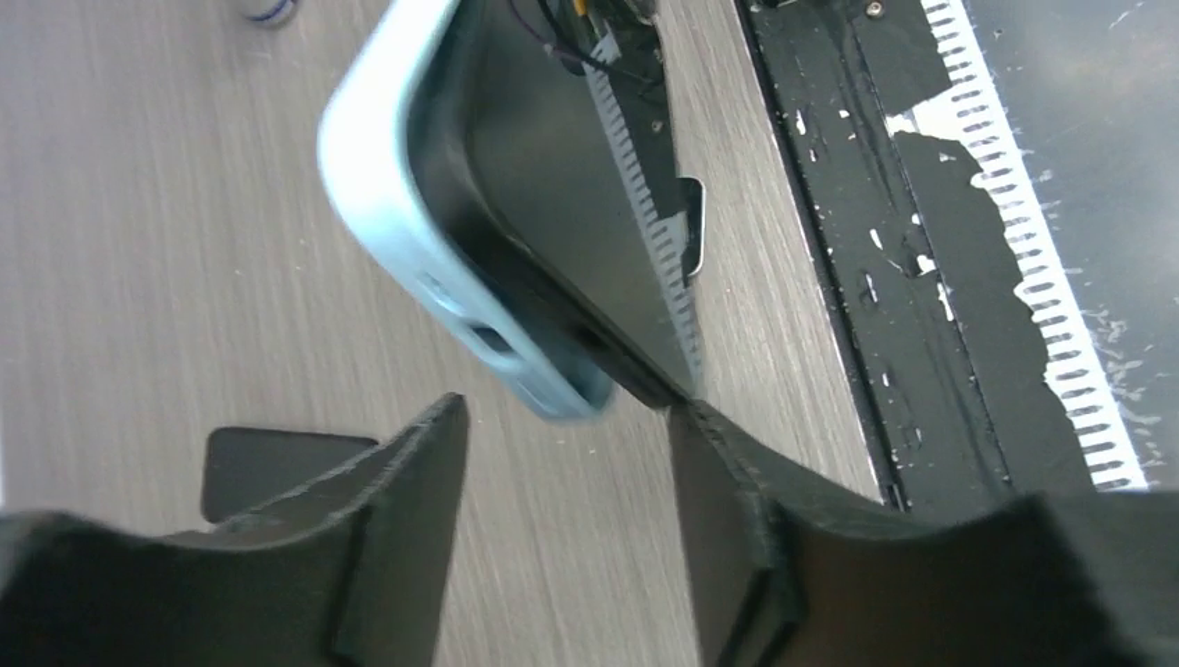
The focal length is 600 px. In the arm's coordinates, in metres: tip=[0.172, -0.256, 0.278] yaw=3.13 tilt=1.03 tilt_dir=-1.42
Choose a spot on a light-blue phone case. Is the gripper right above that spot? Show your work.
Light-blue phone case: at (405, 236)
Spot straight below the gripper: (576, 409)
Error right in the picture ≈ -0.002 m
Error up in the picture ≈ 0.022 m
Picture right, in the arm's axes = (cos(yaw), sin(yaw)) = (cos(3.13), sin(3.13)) = (-1.000, 0.012)
Picture up, in the arm's axes = (-sin(yaw), cos(yaw)) = (-0.012, -1.000)
Move = error right × picture right + error up × picture up = -0.002 × (-1.000, 0.012) + 0.022 × (-0.012, -1.000) = (0.002, -0.022) m
Target = tip + move = (0.172, -0.256) + (0.002, -0.022) = (0.174, -0.278) m
Length of the move = √(0.002² + (-0.022)²) = 0.022 m
Lined up (within 0.02 m)? 0.022 ≥ 0.02, so no
